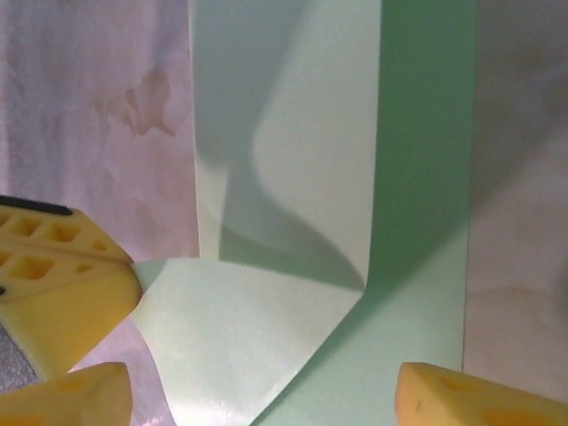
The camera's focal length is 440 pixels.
[request] Depth to the spot at [368, 355], please.
[reply] 11.6 centimeters
[request] Camera distance of the spot at [163, 278]?
[reply] 13.4 centimeters
[request] Estimate depth: the spot at [220, 406].
[reply] 14.4 centimeters
